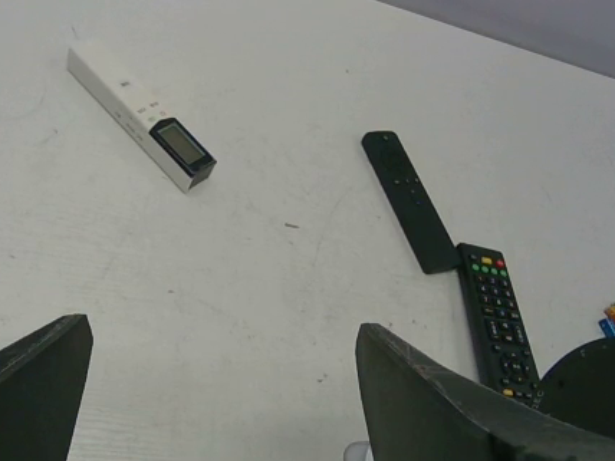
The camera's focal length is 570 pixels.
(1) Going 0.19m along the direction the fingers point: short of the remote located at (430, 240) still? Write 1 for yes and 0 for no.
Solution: 1
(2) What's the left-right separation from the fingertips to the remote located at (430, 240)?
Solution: 0.169m right, more or less.
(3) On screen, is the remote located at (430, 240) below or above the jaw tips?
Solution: In the frame, the remote located at (430, 240) is above the jaw tips.
